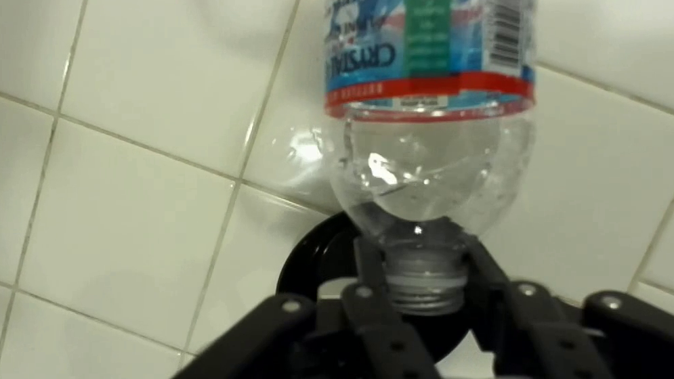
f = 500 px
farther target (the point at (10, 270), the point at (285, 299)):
The point at (10, 270)
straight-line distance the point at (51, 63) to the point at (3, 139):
54 millimetres
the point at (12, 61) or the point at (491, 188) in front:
The point at (491, 188)
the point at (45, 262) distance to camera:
293 millimetres
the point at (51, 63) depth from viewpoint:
278 millimetres
